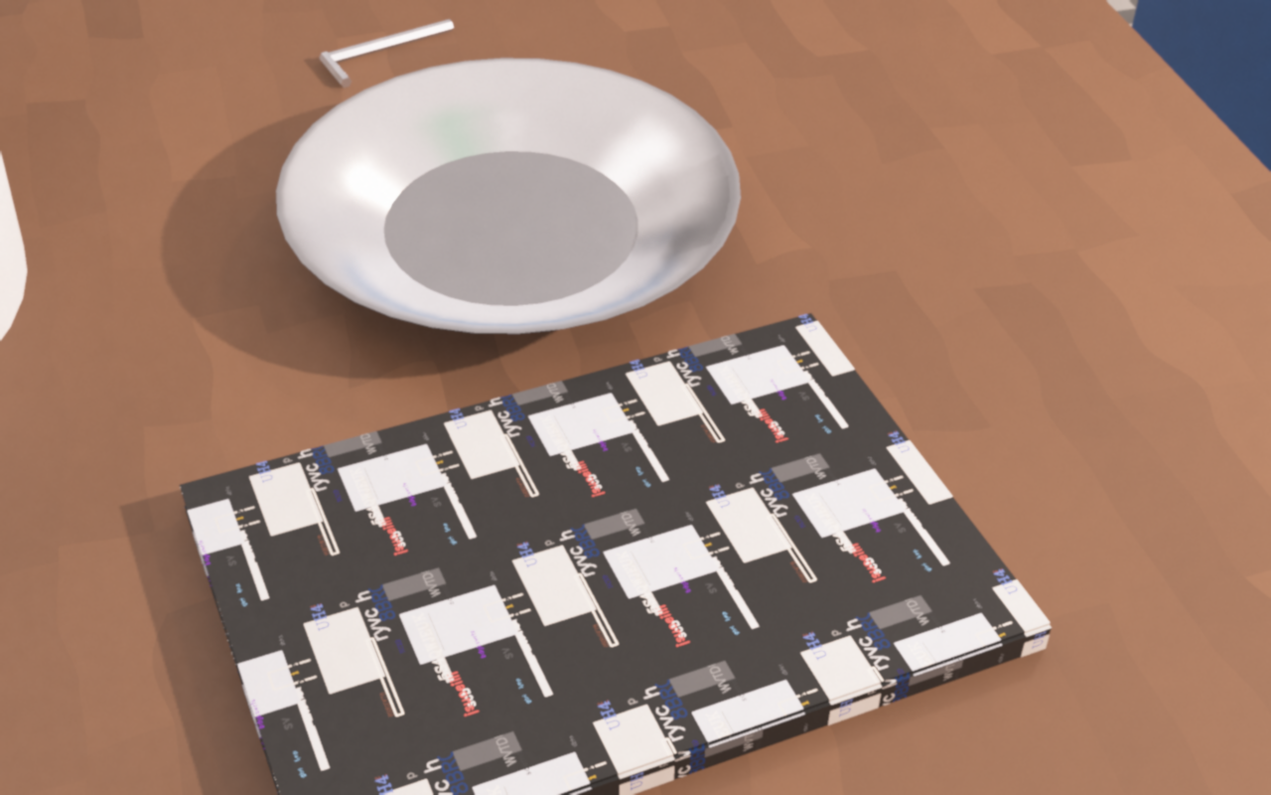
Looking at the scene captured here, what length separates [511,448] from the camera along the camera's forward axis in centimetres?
50.8

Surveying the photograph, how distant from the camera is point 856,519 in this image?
19.29 inches

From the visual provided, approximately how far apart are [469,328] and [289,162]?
0.357 feet

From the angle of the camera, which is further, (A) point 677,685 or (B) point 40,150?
(B) point 40,150

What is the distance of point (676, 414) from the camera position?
1.706 ft

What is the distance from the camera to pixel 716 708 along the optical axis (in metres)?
0.441

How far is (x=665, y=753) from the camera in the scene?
0.430 meters

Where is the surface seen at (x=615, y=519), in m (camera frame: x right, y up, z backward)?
(-0.006, -0.034, -0.488)

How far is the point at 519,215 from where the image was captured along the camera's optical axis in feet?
1.971

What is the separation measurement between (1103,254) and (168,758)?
1.154ft

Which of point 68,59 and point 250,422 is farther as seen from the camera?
point 68,59

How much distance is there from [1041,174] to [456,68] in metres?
0.218

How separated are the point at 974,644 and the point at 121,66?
0.410 meters

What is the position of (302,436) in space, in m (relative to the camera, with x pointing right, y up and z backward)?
(-0.101, -0.012, -0.524)

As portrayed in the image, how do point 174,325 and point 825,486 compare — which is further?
point 174,325

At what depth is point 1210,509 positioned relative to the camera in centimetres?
50.9

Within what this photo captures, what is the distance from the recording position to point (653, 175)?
24.03 inches

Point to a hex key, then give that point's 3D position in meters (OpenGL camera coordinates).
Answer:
[379,46], at (-0.101, 0.139, -0.682)
